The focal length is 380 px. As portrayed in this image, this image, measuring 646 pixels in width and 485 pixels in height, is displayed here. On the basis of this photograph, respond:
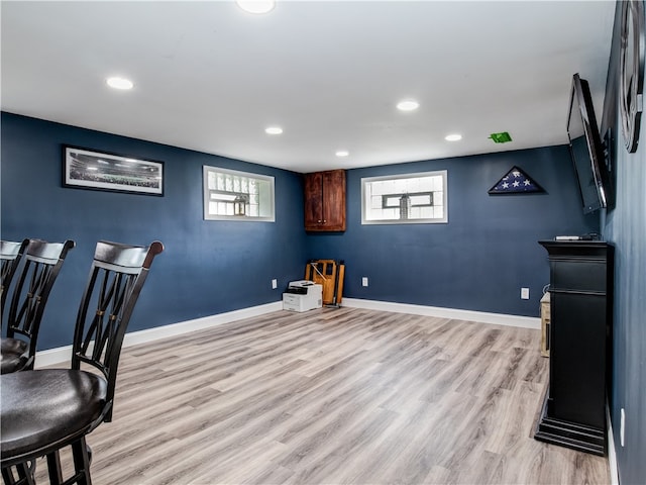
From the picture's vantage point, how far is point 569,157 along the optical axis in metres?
4.40

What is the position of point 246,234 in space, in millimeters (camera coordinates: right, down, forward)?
(-1065, -106, 5379)

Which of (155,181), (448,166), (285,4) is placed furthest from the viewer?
(448,166)

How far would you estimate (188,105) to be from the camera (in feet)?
10.0

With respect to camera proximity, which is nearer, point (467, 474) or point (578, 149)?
point (467, 474)

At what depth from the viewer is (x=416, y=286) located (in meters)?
5.50

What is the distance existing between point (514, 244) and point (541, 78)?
263 centimetres

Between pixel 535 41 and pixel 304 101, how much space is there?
1.58 m

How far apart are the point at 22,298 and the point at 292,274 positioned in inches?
139

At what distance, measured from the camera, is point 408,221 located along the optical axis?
5.57 metres

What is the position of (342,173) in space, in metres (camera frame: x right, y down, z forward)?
(0.31, -1.08, 6.03)

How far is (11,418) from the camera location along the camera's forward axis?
0.97m

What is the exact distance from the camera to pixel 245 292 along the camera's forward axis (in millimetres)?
5355

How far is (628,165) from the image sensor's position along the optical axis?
1.47 metres

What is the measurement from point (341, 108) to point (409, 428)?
2399 millimetres

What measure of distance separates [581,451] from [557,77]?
7.43 ft

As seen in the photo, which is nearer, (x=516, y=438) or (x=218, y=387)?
(x=516, y=438)

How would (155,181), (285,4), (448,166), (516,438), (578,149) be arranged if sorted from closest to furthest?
(285,4) < (516,438) < (578,149) < (155,181) < (448,166)

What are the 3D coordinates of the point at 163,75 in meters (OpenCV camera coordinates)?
(-1.04, -1.08, 2.49)

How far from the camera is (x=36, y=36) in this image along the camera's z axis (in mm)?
1999

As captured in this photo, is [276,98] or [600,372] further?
[276,98]

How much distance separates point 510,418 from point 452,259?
9.95 ft

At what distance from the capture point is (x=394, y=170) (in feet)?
18.6
